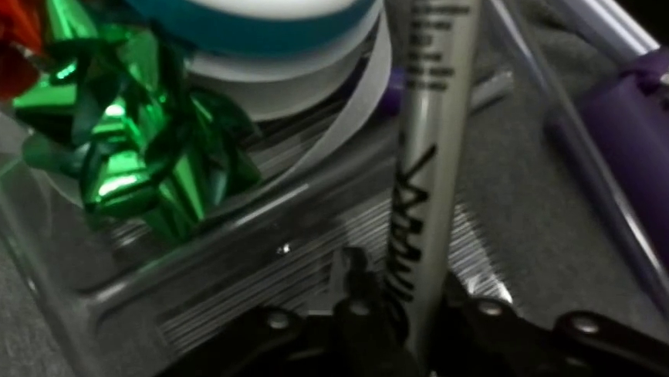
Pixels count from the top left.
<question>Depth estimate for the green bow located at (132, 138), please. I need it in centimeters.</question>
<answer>Estimated at 12.6cm.</answer>
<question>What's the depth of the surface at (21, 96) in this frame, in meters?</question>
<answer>Looks like 0.124m.</answer>
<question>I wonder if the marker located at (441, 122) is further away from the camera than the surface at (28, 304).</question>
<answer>no</answer>
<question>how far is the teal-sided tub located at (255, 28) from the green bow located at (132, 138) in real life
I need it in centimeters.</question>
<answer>Roughly 3.7cm.</answer>
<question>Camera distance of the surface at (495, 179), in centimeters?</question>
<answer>20.0cm.</answer>
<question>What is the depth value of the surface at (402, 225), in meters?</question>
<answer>Somewhere near 0.129m.</answer>
